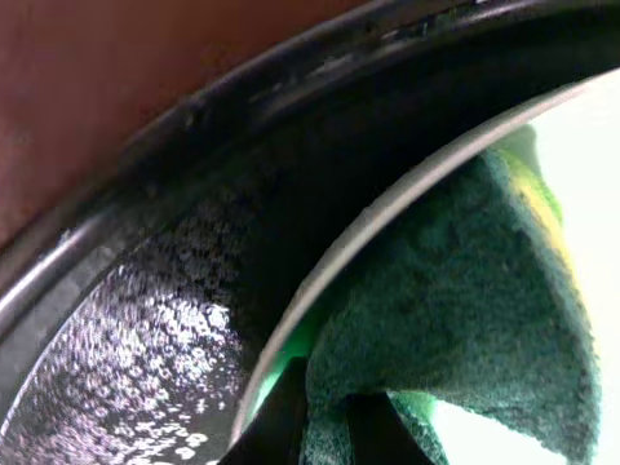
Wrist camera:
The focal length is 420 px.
Q1. Give me the range from the camera to the spot at pixel (x=253, y=160). Answer in cm.
A1. About 8.0 centimeters.

Q2. Now find how far the spot at pixel (x=8, y=226) is from the spot at pixel (x=31, y=339). Answer in cm.
A2. Straight line: 2.5 centimeters.

Q3. Guess how far the spot at pixel (x=403, y=26) is from the lens. Answer in cm.
A3. Approximately 7.3 centimeters.

Q4. Could you estimate how far the spot at pixel (x=48, y=249) is from the camera in cm?
A4. Depth: 8.2 centimeters.

Q5. What depth does the camera see the spot at pixel (x=368, y=70) at in cm?
A5. Close to 7.5 centimeters.

Q6. Along the viewing direction, how far away is the spot at pixel (x=31, y=339) in cm?
A6. Roughly 8.9 centimeters.

Q7. the camera and the spot at pixel (x=584, y=147) more than 4.3 centimeters apart? Yes or no?
A7. Yes.

Q8. depth of the spot at pixel (x=8, y=226)
Answer in cm.
A8. About 8.1 centimeters from the camera.

